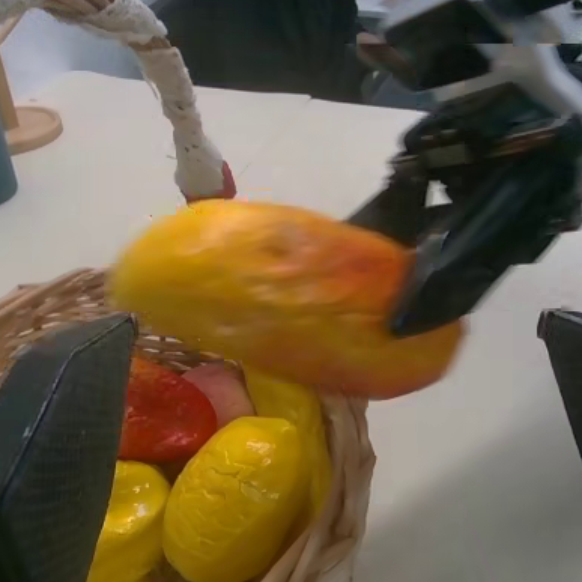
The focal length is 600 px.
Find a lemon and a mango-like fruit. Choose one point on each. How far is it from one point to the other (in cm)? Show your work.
Lemon: at (130, 539), depth ≈ 24.5 cm
Mango-like fruit: at (287, 291), depth ≈ 15.3 cm
Offset in the image plane ≈ 12.0 cm
Depth offset = 24.5 - 15.3 = 9.2 cm
Total distance = √(offset in the image plane² + depth offset²) = √(12.0² + 9.2²) = 15.1 cm
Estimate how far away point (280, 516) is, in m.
0.228
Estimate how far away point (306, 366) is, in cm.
16.3
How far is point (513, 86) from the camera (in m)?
0.190
